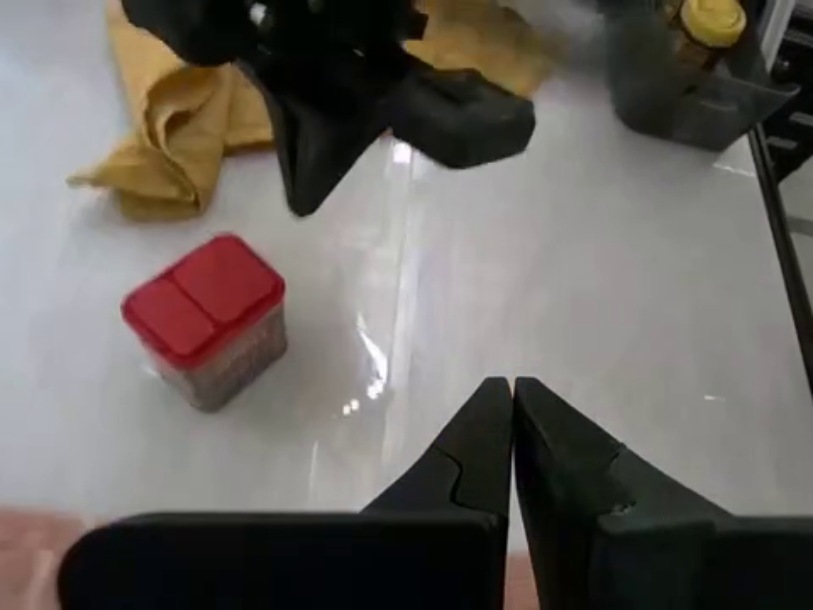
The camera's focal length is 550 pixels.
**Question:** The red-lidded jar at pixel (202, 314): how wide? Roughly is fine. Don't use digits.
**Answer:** Seven centimetres.

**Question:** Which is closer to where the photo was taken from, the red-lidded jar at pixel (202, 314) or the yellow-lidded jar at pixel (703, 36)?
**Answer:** The red-lidded jar.

